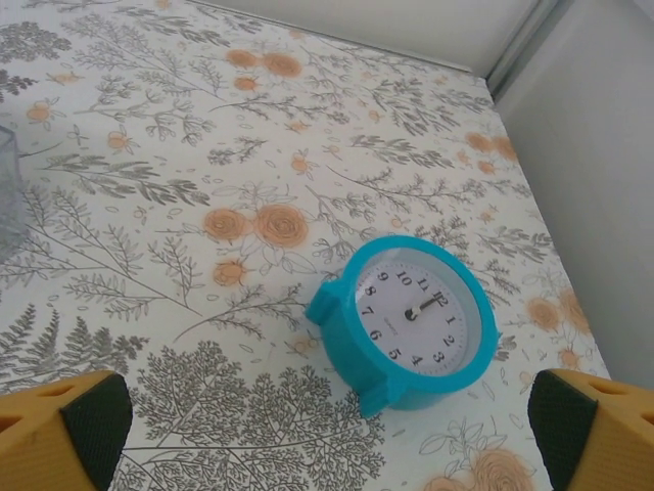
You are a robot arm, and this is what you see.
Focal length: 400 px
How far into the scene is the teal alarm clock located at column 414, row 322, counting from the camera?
About 25.6 cm.
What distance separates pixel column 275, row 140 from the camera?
About 34.8 cm.
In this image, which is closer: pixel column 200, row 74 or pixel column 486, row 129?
Pixel column 200, row 74.
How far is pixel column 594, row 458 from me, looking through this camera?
About 7.4 cm.
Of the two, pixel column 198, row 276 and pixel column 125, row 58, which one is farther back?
Pixel column 125, row 58.
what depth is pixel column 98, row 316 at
About 22.9 cm.
